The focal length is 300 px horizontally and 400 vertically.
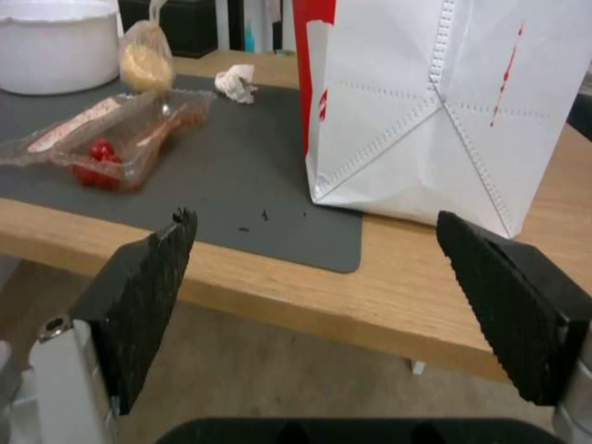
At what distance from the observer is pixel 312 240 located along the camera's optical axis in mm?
285

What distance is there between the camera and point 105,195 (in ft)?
1.042

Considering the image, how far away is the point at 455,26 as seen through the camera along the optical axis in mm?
232

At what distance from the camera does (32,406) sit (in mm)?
61

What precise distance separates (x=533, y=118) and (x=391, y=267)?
0.489 ft

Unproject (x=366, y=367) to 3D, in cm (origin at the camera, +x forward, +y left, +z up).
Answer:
(111.8, -26.6, -40.6)

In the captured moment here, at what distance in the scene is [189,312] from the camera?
124.5 cm

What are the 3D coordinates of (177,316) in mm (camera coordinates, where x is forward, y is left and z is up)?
(1227, 488, -290)

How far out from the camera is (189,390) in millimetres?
1042

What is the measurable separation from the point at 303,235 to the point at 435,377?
1042mm

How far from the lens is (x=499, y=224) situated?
285 millimetres

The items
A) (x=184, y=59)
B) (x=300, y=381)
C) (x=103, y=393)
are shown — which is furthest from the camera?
(x=300, y=381)

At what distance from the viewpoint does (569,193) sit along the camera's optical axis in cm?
36.5

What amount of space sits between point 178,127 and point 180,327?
95.1 cm

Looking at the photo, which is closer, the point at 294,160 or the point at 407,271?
the point at 407,271

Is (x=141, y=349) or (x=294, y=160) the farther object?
(x=294, y=160)

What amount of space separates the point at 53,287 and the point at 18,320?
0.151 m

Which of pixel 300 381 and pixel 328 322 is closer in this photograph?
pixel 328 322

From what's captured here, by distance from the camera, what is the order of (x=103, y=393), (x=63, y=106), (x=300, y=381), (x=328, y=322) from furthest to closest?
1. (x=300, y=381)
2. (x=63, y=106)
3. (x=328, y=322)
4. (x=103, y=393)

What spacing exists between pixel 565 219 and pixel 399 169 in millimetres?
212

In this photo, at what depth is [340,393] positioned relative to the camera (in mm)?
1053

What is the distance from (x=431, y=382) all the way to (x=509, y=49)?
1064 mm

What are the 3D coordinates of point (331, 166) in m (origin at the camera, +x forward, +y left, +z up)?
(0.301, -0.036, 0.042)
